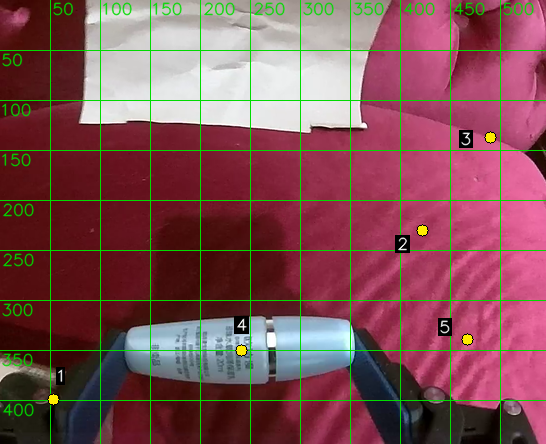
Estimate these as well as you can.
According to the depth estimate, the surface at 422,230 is twenty-six centimetres from the camera.
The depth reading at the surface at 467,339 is twenty-two centimetres.
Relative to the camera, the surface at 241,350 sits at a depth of ten centimetres.
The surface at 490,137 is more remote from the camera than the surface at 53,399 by thirty-two centimetres.
